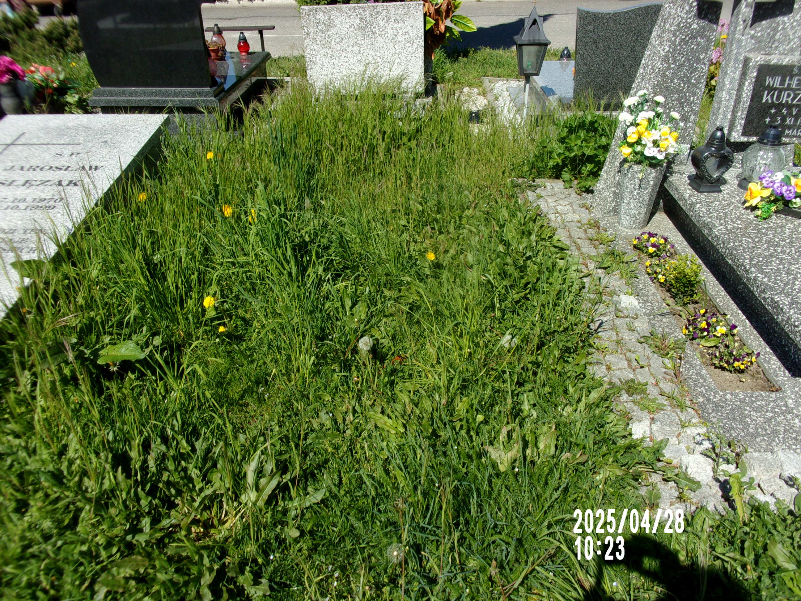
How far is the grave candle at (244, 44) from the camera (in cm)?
609.5
